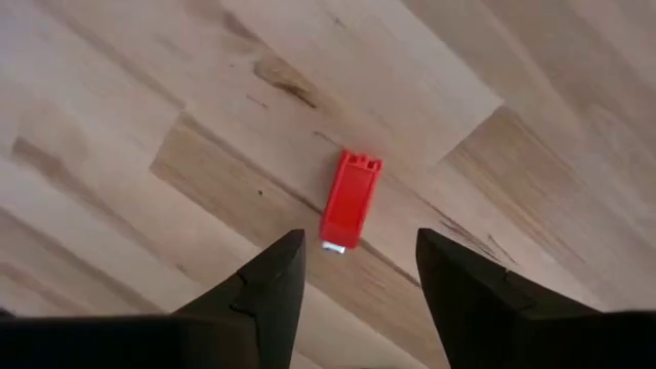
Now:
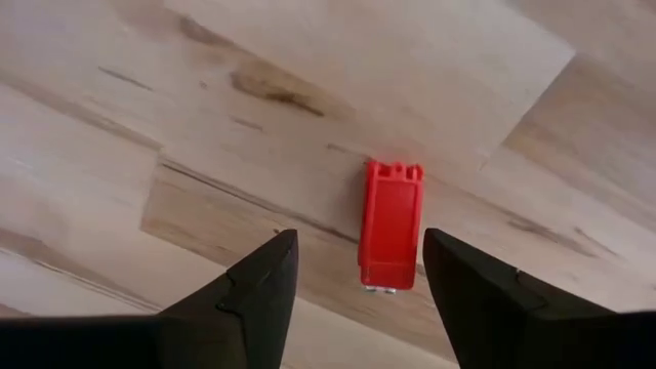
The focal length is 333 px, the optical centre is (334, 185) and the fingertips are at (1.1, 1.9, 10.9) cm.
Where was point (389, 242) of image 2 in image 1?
[344, 214]
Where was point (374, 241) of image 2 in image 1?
[333, 211]
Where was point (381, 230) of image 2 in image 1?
[340, 203]
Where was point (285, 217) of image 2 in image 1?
[269, 182]
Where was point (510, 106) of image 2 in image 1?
[452, 131]
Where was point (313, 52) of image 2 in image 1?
[318, 61]
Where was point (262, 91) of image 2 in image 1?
[275, 80]
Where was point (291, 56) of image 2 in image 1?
[302, 60]
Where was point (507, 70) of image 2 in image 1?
[454, 104]
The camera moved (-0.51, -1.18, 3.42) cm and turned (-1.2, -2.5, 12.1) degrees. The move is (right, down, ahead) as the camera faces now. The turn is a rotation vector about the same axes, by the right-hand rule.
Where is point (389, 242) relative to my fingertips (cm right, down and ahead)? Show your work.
Match in image 1: (344, 214)
Lens distortion: small
With the camera's turn undone = (344, 214) rotated by (1.2, 2.5, -12.1) degrees = (364, 203)
Shift in y = 203 - 242 = -39 px
Pixels from centre = 203 - 185 = 18 px
Depth = (focal length * move down - pixels from centre * move ahead) / shift = (333 * (-1.18) - 18 * 3.42) / (-39) = (-392.94 - 61.56) / (-39) = -454.5 / (-39) = 11.7 cm
Right of the camera = (x - centre x) * depth / focal length = (389 - 334) * 11.7 / 333 = 1.9 cm
Down from the camera = (y - centre y) * depth / focal length = (242 - 185) * 11.7 / 333 = 2.0 cm
From the fingertips = (right, down, depth) - fingertips = (1.9, 2.0, 11.7) - (1.1, 1.9, 10.9) = (0.8, 0.1, 0.8) cm
Would closing now pinch that exact spot? maybe
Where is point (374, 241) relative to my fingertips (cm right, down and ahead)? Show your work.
Match in image 1: (333, 211)
Lens distortion: small
With the camera's turn undone = (333, 211) rotated by (1.2, 2.5, -12.1) degrees = (352, 202)
Shift in y = 202 - 241 = -39 px
Pixels from centre = 202 - 185 = 17 px
Depth = (focal length * move down - pixels from centre * move ahead) / shift = (333 * (-1.18) - 17 * 3.42) / (-39) = (-392.94 - 58.14) / (-39) = -451.08 / (-39) = 11.6 cm
Right of the camera = (x - centre x) * depth / focal length = (374 - 334) * 11.6 / 333 = 1.4 cm
Down from the camera = (y - centre y) * depth / focal length = (241 - 185) * 11.6 / 333 = 2.0 cm
From the fingertips = (right, down, depth) - fingertips = (1.4, 2.0, 11.6) - (1.1, 1.9, 10.9) = (0.3, 0.1, 0.7) cm
Would closing now pinch that exact spot? maybe
